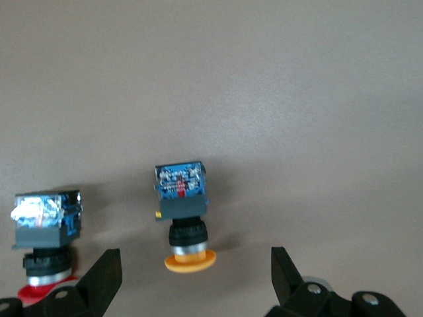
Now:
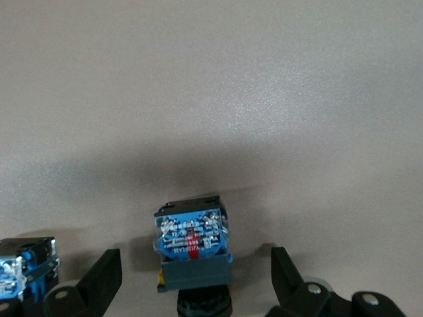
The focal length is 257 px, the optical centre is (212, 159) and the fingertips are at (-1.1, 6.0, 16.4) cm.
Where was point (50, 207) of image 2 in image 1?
[78, 168]
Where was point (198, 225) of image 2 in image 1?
[185, 174]
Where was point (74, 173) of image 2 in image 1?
[97, 143]
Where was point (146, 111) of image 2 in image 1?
[151, 101]
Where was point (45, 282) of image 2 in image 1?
[73, 220]
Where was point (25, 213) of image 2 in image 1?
[59, 172]
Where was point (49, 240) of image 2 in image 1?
[76, 192]
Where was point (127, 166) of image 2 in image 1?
[137, 137]
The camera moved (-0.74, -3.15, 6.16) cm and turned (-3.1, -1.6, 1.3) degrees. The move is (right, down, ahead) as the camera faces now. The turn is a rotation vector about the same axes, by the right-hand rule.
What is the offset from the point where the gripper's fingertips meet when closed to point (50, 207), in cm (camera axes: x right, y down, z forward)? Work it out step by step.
Same point in image 1: (78, 168)
Lens distortion: small
With the camera's turn undone = (78, 168) rotated by (3.1, 1.6, -1.3) degrees = (87, 157)
Shift in y = 157 − 207 = -50 px
Pixels from centre = 157 − 159 = -2 px
Depth = (focal length × move down − pixels from centre × move ahead) ÷ shift = (257 × (-3.15) − (-2) × 6.16) ÷ (-50) = (-809.55 − (-12.32)) ÷ (-50) = -797.23 ÷ (-50) = 15.9 cm
Right of the camera = (x − centre x) × depth ÷ focal length = (50 − 212) × 15.9 ÷ 257 = -10.0 cm
Down from the camera = (y − centre y) × depth ÷ focal length = (207 − 159) × 15.9 ÷ 257 = 3.0 cm
Offset = (right, down, depth) − fingertips = (-10.0, 3.0, 15.9) − (-1.1, 6.0, 16.4) = (-8.9, -3.0, -0.5) cm
Is that point where the fingertips would close? no
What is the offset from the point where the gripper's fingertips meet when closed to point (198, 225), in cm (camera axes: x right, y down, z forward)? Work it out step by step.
Same point in image 1: (185, 174)
Lens distortion: small
With the camera's turn undone = (185, 174) rotated by (3.1, 1.6, -1.3) degrees = (192, 161)
Shift in y = 161 − 225 = -64 px
Pixels from centre = 161 − 159 = 2 px
Depth = (focal length × move down − pixels from centre × move ahead) ÷ shift = (257 × (-3.15) − 2 × 6.16) ÷ (-64) = (-809.55 − 12.32) ÷ (-64) = -821.87 ÷ (-64) = 12.8 cm
Right of the camera = (x − centre x) × depth ÷ focal length = (198 − 212) × 12.8 ÷ 257 = -0.7 cm
Down from the camera = (y − centre y) × depth ÷ focal length = (225 − 159) × 12.8 ÷ 257 = 3.3 cm
Offset = (right, down, depth) − fingertips = (-0.7, 3.3, 12.8) − (-1.1, 6.0, 16.4) = (0.4, -2.7, -3.6) cm
Is that point where the fingertips would close? no
